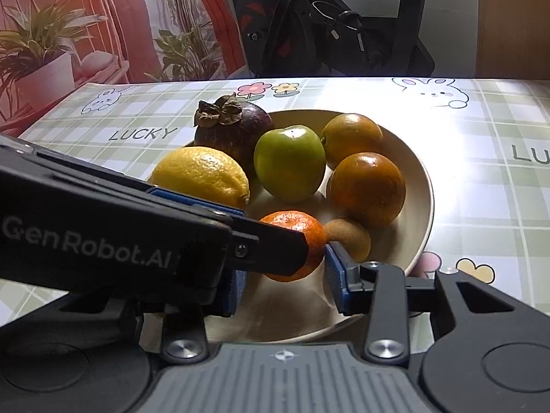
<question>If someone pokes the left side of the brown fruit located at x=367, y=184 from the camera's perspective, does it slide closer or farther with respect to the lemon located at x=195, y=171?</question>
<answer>Farther.</answer>
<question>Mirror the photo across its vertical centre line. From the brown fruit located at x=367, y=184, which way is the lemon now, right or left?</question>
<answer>Right.</answer>
